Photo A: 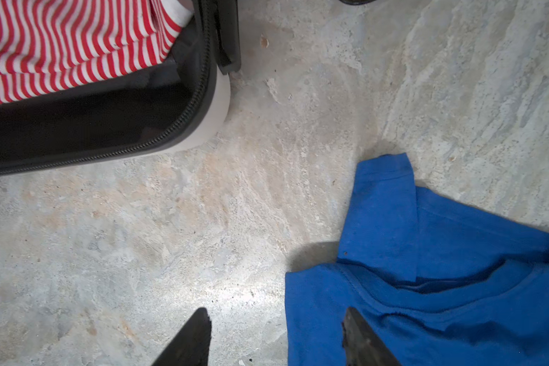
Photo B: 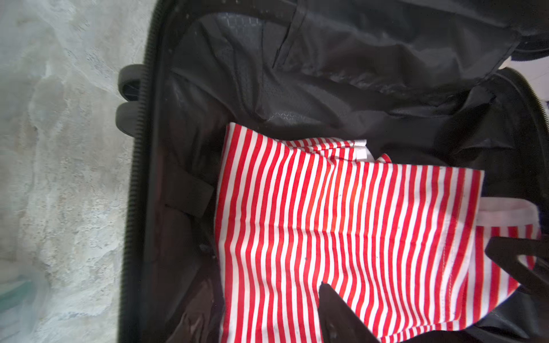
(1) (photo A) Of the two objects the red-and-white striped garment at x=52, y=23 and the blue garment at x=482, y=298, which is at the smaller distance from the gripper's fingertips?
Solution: the blue garment
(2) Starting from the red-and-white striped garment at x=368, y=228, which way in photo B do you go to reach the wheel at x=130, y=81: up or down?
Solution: up
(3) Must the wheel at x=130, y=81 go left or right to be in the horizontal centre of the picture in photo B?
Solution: right
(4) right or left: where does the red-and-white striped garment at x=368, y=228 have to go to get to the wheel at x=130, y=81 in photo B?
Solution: left
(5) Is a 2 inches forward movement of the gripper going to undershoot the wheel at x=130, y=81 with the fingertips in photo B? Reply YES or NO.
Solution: YES
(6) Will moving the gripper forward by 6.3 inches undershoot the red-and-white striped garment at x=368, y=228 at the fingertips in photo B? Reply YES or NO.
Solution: NO
